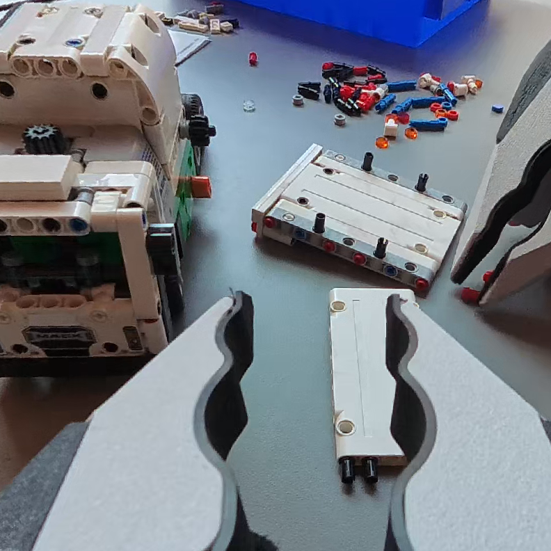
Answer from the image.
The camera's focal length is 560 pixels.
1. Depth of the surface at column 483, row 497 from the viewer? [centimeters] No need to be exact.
7 cm.
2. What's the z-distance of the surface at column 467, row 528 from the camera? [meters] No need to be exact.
Maybe 0.07 m.
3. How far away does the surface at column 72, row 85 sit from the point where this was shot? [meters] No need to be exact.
The surface at column 72, row 85 sits about 0.22 m away.
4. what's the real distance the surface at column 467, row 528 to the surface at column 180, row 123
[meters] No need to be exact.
Around 0.23 m, point to point.
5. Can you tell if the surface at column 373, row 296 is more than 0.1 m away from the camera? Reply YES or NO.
YES
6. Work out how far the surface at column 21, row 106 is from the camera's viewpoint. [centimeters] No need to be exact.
It's 22 cm away.
